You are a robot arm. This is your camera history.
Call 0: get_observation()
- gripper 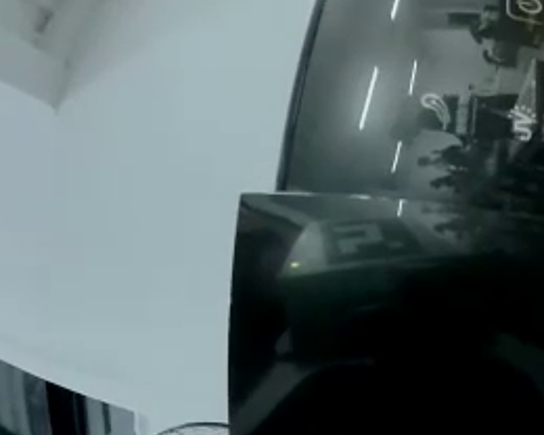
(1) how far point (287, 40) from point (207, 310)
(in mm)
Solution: About 934 millimetres apart.
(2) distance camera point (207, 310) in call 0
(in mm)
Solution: It's roughly 961 millimetres from the lens.
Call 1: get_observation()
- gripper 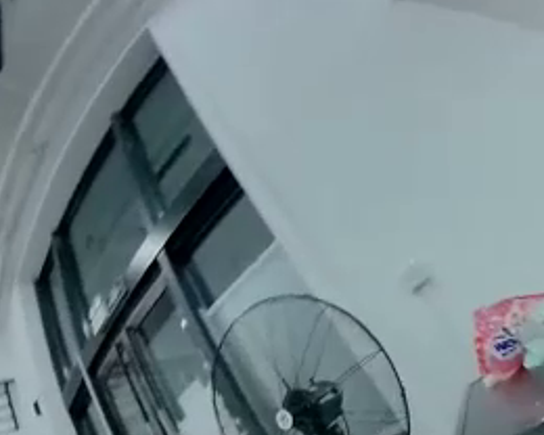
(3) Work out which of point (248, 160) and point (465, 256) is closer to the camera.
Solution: Pretty sure it's point (465, 256).
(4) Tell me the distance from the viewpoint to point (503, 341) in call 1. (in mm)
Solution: About 447 millimetres.
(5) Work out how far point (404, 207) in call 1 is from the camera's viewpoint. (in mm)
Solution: Close to 1173 millimetres.
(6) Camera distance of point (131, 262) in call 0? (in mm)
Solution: About 1105 millimetres.
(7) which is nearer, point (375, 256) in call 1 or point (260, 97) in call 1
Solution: It looks like point (375, 256) in call 1 is nearer.
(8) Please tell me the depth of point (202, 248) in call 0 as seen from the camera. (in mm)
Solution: Somewhere near 1021 millimetres.
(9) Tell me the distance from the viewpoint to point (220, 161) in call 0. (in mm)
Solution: Estimated at 1075 millimetres.
